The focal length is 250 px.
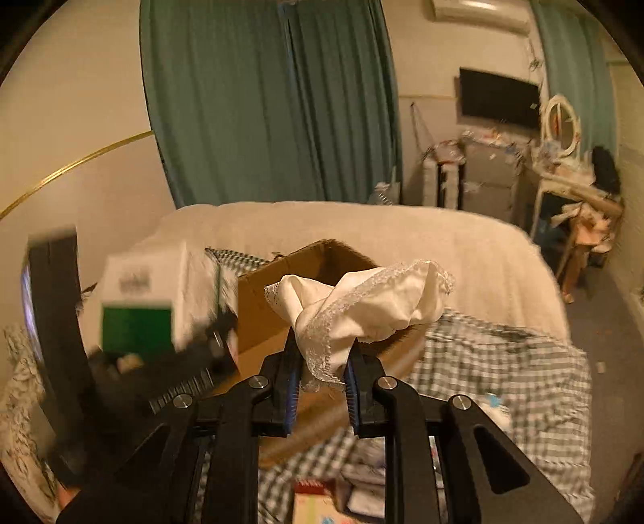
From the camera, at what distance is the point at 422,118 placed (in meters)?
1.696

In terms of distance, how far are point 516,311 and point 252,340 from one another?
1.620ft

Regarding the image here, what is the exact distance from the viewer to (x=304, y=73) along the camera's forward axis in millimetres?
1818

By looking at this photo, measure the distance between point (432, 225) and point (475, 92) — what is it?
5.832ft

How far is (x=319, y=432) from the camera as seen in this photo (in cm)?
22.4

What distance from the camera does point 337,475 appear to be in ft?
0.748

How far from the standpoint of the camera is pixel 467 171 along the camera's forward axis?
4.857ft

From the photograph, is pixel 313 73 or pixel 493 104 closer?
pixel 493 104

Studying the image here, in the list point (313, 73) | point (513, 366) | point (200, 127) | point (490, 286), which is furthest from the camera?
point (313, 73)

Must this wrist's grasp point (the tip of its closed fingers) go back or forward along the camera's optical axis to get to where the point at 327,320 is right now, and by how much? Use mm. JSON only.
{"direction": "back", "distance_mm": 31}

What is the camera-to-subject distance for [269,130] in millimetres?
1707

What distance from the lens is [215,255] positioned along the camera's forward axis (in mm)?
642

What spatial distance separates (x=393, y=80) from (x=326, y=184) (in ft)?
4.171

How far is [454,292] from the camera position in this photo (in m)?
0.433

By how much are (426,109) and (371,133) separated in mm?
570

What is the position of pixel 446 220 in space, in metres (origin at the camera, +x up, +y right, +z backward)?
(0.130, 0.323, -0.581)

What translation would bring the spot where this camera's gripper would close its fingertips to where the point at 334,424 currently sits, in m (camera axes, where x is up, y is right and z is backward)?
(-0.132, 0.013, -0.105)

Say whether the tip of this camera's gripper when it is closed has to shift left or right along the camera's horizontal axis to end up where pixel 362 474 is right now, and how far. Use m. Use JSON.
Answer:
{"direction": "right", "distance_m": 0.048}

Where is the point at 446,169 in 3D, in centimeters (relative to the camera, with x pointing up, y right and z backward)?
(71.3, 88.5, -150.5)

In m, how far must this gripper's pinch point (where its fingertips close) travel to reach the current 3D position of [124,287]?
0.143

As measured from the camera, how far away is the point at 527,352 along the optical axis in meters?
0.292

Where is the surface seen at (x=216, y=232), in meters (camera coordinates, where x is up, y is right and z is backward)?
(0.122, -0.340, -0.744)

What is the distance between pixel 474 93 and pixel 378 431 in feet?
7.461

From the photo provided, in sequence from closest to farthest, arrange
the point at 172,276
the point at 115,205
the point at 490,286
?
1. the point at 172,276
2. the point at 490,286
3. the point at 115,205

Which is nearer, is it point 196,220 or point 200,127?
point 196,220

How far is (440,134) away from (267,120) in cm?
143.1
